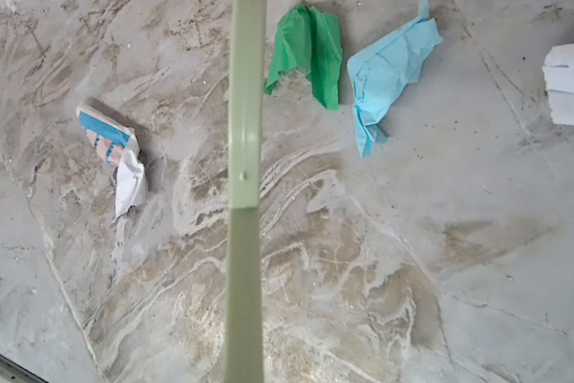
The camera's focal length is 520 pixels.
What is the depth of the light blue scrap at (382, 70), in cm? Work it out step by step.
Physical size ≈ 3.4 cm
Edge pixels: (354, 54), (406, 84)
Size in the image = √((406 - 354)² + (84 - 54)²) = 60 px
Distance = focal length × physical size / size in the image = 520 × 3.4 / 60 = 29.5 cm
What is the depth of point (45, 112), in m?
0.444
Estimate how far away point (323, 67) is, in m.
0.323
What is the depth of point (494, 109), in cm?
28.9
